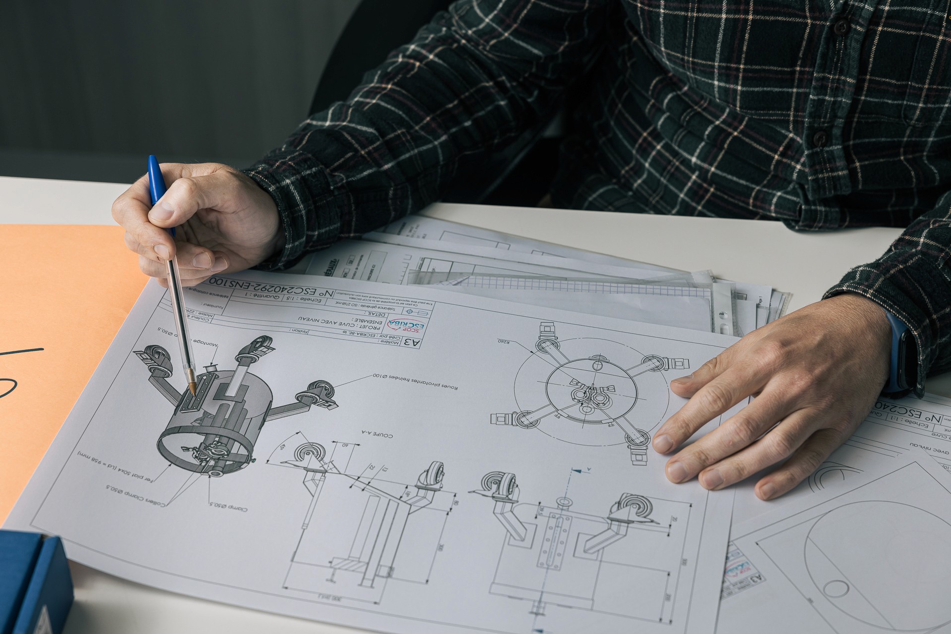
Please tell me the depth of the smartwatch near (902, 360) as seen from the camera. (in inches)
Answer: About 23.4 inches.
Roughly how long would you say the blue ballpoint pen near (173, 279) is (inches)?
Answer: Approximately 5.2 inches.
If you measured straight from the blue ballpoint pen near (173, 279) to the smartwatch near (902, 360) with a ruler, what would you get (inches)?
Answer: 16.1 inches
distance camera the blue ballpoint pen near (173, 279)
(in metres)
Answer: The blue ballpoint pen near (173, 279) sits about 0.582 metres away.
